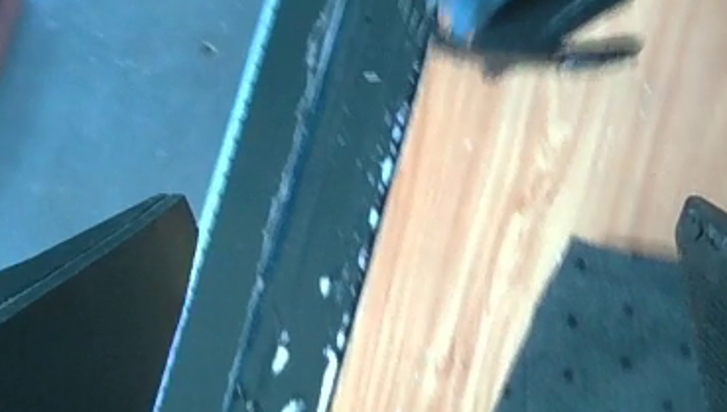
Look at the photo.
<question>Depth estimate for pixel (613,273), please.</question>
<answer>Pixel (613,273) lies at roughly 293 millimeters from the camera.</answer>
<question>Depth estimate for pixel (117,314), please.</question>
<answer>Pixel (117,314) lies at roughly 125 millimeters from the camera.</answer>
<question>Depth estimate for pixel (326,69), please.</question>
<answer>Pixel (326,69) lies at roughly 445 millimeters from the camera.</answer>
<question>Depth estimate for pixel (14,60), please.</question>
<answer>Pixel (14,60) lies at roughly 711 millimeters from the camera.</answer>
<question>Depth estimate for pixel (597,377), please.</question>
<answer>Pixel (597,377) lies at roughly 306 millimeters from the camera.</answer>
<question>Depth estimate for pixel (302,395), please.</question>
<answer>Pixel (302,395) lies at roughly 421 millimeters from the camera.</answer>
